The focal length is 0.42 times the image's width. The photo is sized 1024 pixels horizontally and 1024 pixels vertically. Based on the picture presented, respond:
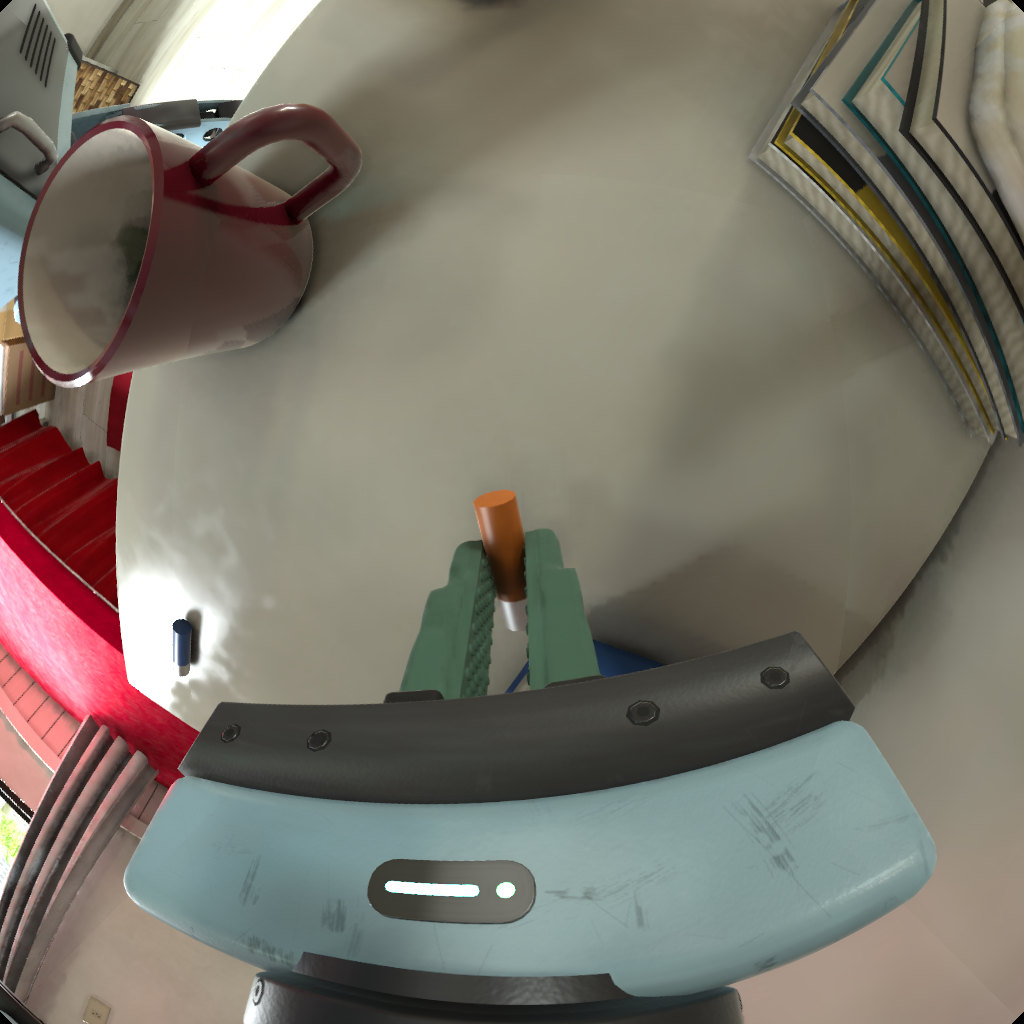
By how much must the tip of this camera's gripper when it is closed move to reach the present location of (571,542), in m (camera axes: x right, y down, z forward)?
(0.028, -0.003, 0.044)

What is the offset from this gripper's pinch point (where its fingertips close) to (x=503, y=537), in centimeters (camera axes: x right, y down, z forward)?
(-0.2, -0.9, -1.6)

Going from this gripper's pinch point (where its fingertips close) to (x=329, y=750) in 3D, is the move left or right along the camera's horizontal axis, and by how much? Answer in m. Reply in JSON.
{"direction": "left", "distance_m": 0.028}

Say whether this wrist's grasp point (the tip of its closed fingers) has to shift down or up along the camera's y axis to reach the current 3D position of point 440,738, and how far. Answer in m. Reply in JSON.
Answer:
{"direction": "down", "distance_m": 0.016}

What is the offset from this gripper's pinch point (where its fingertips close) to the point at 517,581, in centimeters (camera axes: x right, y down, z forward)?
(0.3, 0.6, -0.9)

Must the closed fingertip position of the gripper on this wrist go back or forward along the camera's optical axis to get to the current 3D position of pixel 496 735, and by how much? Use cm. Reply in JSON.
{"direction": "back", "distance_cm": 9.6}

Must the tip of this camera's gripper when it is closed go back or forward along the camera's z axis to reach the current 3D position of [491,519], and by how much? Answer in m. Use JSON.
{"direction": "back", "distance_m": 0.018}

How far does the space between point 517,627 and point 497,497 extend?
0.157ft

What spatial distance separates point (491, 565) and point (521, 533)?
0.049 ft

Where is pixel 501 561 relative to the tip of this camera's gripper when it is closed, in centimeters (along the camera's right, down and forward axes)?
(-0.3, -0.1, -1.2)

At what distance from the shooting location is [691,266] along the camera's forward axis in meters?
0.15

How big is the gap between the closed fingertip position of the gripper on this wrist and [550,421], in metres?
0.06

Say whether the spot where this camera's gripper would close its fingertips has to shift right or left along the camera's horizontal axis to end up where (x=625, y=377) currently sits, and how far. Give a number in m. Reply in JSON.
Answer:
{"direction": "right", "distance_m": 0.047}

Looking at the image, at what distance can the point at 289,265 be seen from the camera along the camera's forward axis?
126mm

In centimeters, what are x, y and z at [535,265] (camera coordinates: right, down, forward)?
(0.9, -9.6, 14.9)

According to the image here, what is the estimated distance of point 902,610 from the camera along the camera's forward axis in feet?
0.72

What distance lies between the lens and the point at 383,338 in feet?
0.53

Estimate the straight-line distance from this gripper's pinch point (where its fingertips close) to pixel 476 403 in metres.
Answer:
0.07

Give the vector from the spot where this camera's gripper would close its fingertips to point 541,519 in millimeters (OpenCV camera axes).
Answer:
(14, -13, 39)
